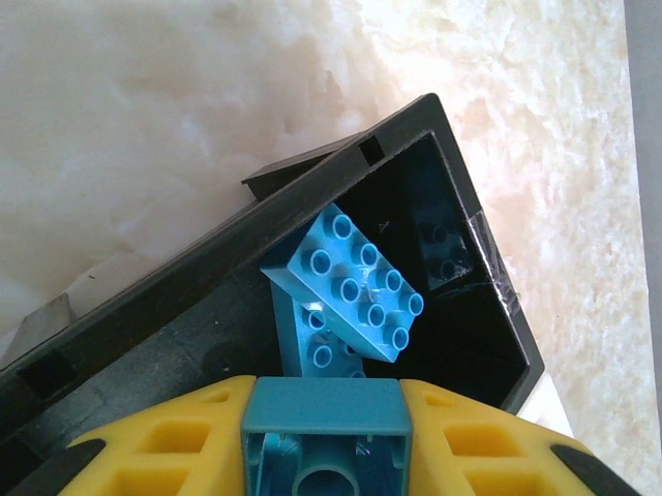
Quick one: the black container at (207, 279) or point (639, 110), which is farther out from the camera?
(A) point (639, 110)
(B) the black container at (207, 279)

A

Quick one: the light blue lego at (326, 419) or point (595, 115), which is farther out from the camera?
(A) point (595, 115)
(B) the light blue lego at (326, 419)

A

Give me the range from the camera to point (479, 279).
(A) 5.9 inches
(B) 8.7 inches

A

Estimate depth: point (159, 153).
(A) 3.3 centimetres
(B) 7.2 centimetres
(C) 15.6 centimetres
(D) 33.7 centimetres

C

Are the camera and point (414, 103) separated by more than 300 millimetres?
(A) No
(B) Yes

A

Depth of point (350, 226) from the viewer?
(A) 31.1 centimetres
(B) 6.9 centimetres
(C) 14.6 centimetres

C

